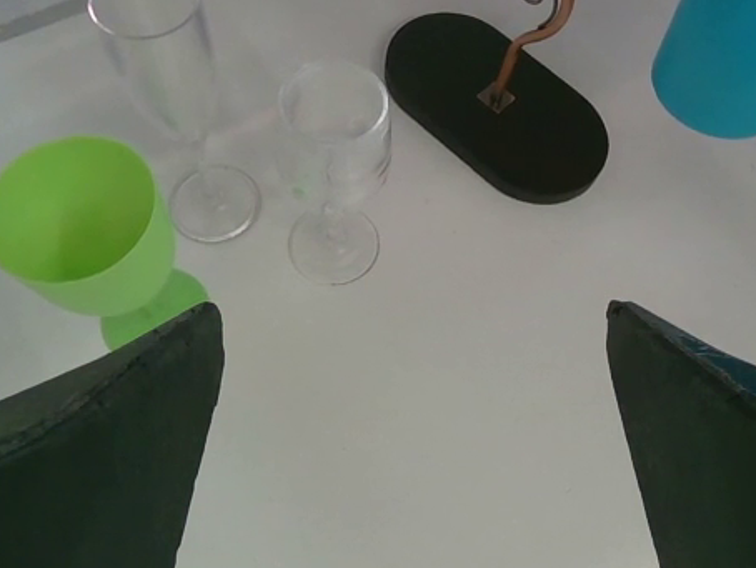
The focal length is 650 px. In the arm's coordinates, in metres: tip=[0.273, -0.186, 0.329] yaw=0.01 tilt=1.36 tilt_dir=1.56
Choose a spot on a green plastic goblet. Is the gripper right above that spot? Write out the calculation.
Green plastic goblet: pixel (75, 220)
Spot straight below the gripper: (372, 486)
Offset right in the image ~ -0.175 m
Offset up in the image ~ 0.125 m
Image right, in the arm's axes = (cos(yaw), sin(yaw)) = (cos(0.01), sin(0.01)) = (1.000, 0.010)
Image up, in the arm's axes = (-sin(yaw), cos(yaw)) = (-0.010, 1.000)
Move = offset right * image right + offset up * image up = -0.175 * (1.000, 0.010) + 0.125 * (-0.010, 1.000) = (-0.176, 0.123) m
New position = tip + move = (0.273, -0.186) + (-0.176, 0.123) = (0.097, -0.063) m
Distance to move = sqrt((-0.176)**2 + 0.123**2) = 0.215 m
Lined up (within 0.02 m)? 0.215 >= 0.02, so no
